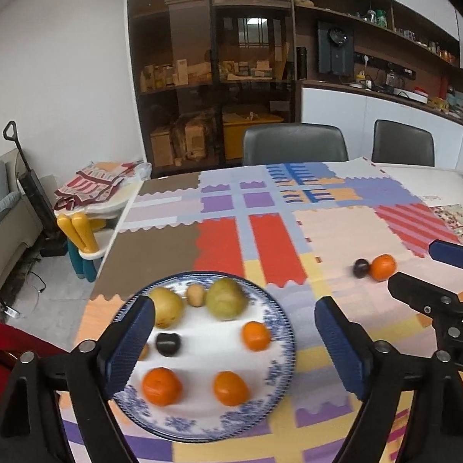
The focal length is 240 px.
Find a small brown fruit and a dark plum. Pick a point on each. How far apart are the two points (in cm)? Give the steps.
Small brown fruit: pixel (195, 296), depth ≈ 27.8 cm
Dark plum: pixel (361, 268), depth ≈ 29.7 cm
Difference across the image ≈ 22.8 cm
Depth difference = 29.7 − 27.8 = 1.9 cm
Straight-line distance = √(difference across the image² + depth difference²) = √(22.8² + 1.9²) = 22.9 cm
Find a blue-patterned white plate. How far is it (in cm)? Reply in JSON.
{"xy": [278, 363], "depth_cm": 21.5}
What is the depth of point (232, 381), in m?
0.18
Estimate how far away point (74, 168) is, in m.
1.41
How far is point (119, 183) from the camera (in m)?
1.19
